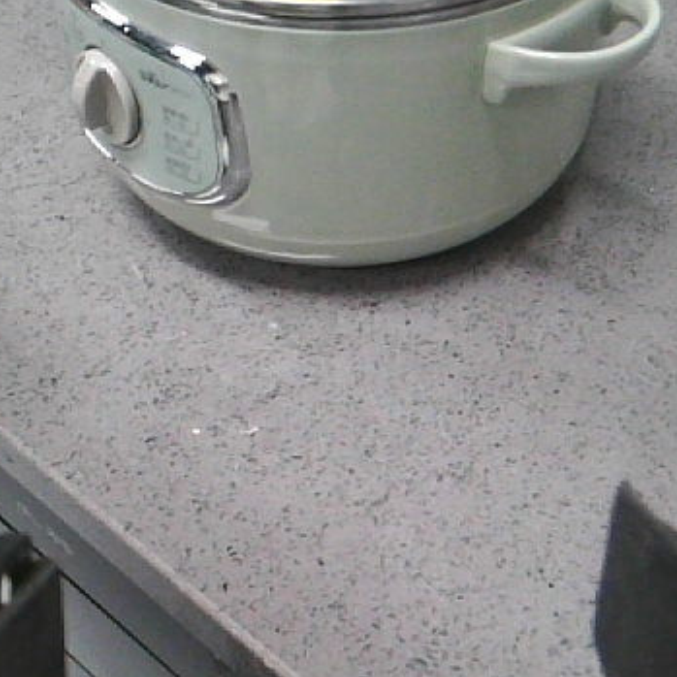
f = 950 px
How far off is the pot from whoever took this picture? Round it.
About 14 inches.
